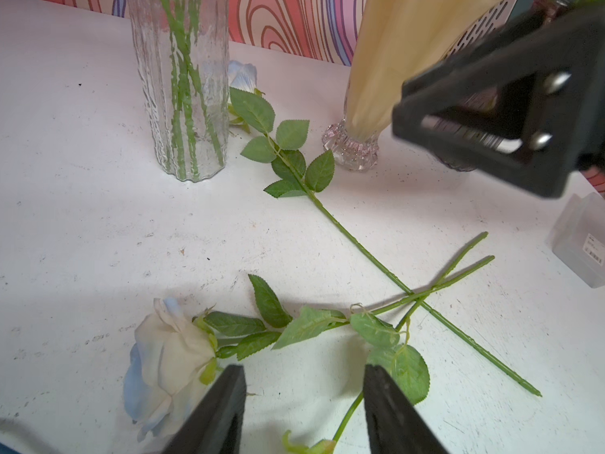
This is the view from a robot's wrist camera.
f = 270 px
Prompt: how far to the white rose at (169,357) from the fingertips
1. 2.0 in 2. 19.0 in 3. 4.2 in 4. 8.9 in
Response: 3

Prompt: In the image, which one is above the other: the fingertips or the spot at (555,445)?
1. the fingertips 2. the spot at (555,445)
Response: 1

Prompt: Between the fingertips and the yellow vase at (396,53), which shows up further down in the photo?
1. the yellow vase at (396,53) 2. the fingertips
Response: 2

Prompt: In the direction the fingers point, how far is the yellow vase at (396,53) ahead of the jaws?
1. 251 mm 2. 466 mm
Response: 1

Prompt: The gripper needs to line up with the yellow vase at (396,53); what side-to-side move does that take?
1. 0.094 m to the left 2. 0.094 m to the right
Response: 2

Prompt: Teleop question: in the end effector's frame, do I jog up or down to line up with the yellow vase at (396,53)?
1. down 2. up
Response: 2

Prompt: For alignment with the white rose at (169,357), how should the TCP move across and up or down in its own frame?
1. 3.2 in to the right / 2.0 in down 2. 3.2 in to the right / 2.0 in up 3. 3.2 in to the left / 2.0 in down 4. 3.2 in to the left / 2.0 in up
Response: 3

